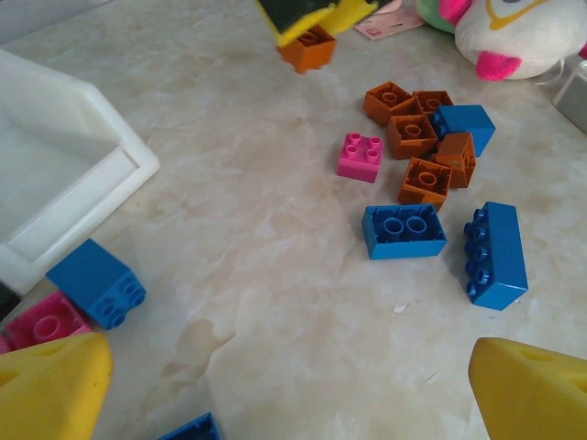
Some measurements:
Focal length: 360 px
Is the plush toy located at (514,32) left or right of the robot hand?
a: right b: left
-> a
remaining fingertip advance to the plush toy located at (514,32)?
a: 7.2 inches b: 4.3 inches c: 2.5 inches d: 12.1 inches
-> d
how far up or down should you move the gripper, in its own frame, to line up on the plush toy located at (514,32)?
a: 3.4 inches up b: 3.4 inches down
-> a
